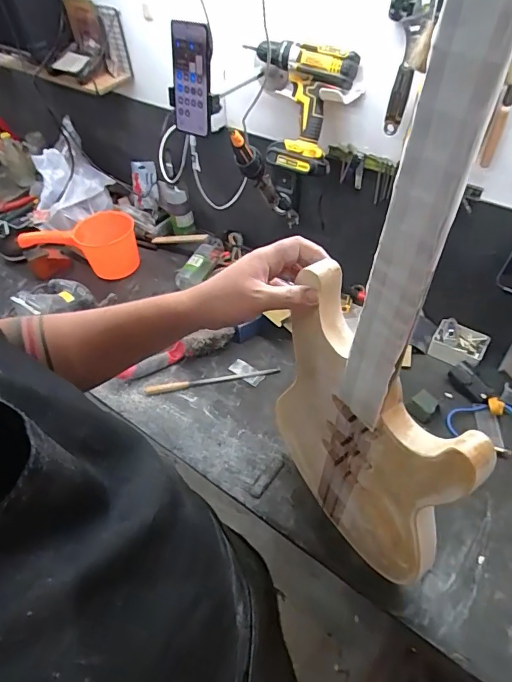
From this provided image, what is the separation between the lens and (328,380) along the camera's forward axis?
54.1cm

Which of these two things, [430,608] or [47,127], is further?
[47,127]

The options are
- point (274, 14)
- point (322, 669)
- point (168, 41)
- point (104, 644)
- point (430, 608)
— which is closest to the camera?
point (104, 644)

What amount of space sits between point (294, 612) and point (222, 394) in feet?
2.782

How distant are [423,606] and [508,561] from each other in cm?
15.1

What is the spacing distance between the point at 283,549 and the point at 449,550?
2.726ft

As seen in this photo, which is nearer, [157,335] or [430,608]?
[157,335]

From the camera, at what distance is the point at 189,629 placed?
1.010ft

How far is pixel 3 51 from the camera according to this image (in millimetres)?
1202

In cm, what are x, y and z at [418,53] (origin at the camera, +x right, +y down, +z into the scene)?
(20.9, -36.9, 55.5)

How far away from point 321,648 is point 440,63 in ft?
4.785

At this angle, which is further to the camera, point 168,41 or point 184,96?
point 168,41

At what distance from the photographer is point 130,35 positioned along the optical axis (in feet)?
3.434

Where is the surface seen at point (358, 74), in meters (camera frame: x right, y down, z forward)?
(0.183, -0.474, 0.769)

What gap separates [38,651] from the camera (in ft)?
0.626

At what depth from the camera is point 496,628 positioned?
2.074ft

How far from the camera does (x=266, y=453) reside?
0.833m

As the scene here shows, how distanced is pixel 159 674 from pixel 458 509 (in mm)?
630

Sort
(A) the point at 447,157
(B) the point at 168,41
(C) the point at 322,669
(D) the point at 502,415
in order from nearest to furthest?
(A) the point at 447,157, (D) the point at 502,415, (B) the point at 168,41, (C) the point at 322,669

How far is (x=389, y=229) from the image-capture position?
337 mm

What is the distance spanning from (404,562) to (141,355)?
1.450 feet

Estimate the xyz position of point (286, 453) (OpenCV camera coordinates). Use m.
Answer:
(0.058, 0.216, 0.832)

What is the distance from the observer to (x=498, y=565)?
677mm
